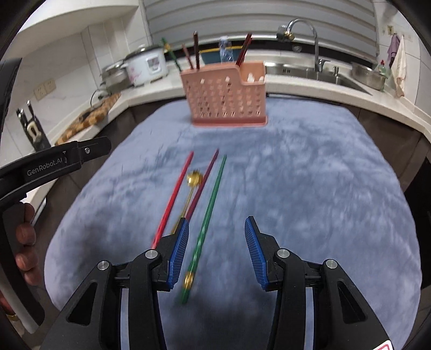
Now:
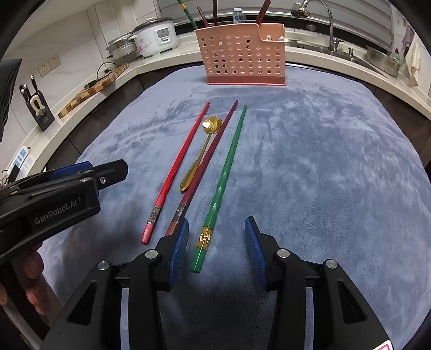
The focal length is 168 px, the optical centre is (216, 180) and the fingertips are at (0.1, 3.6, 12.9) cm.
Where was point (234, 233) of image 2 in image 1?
[210, 277]
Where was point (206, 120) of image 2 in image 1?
[189, 174]
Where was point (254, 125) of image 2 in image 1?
[231, 177]
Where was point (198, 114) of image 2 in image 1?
[183, 163]
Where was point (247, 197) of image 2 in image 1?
[221, 248]
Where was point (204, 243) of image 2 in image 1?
[188, 284]
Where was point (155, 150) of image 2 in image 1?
[147, 201]
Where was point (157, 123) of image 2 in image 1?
[148, 171]
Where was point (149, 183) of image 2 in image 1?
[144, 233]
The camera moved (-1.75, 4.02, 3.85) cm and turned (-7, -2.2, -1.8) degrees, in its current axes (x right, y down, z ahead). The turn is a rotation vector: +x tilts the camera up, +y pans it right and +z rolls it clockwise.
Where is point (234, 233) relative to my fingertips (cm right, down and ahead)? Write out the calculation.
Same point in image 1: (210, 277)
Lens distortion: significant, but it mostly cancels in the depth
Without the rotation = (210, 277) rotated by (7, 2.2, 1.8) degrees = (214, 251)
Disparity in x = 214 - 234 = -20 px
Pixels from centre = 214 - 216 = -2 px
Depth = (focal length · move right - pixels from centre · move ahead) / disparity = (168 · (-1.75) - (-2) · 3.85) / (-20) = (-294 - (-7.7)) / (-20) = -286.3 / (-20) = 14.3 cm
Right of the camera ≈ 1.6 cm
Down from the camera ≈ 4.7 cm
Offset = (right, down, depth) - fingertips = (1.6, 4.7, 14.3) - (0.1, 3.6, 12.9) = (1.5, 1.1, 1.4) cm
Is that point where the fingertips would close? maybe
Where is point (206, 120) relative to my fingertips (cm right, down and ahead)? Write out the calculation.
Same point in image 1: (189, 174)
Lens distortion: too large to triangulate
Depth by eye ≈ 21.8 cm
Right of the camera ≈ -1.3 cm
Down from the camera ≈ -8.3 cm
Offset = (right, down, depth) - fingertips = (-1.3, -8.3, 21.8) - (0.1, 3.6, 12.9) = (-1.4, -11.9, 8.9) cm
Is that point where the fingertips would close? no
